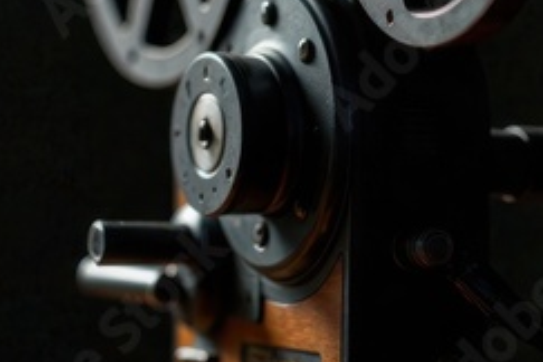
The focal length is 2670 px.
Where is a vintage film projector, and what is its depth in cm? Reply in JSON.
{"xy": [320, 193], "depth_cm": 120.4}
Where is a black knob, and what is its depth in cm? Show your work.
Pixel: (235, 132)
Endpoints: (231, 213), (240, 54)
Size in the image = sqrt((240 - 231)^2 + (213 - 54)^2) = 159 px
True size ≈ 7.3 cm
Depth = focal length * true size / size in the image = 2670 * 7.3 / 159 = 122.6 cm
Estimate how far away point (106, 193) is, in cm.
165.4
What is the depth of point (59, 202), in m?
1.633
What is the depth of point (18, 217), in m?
1.614
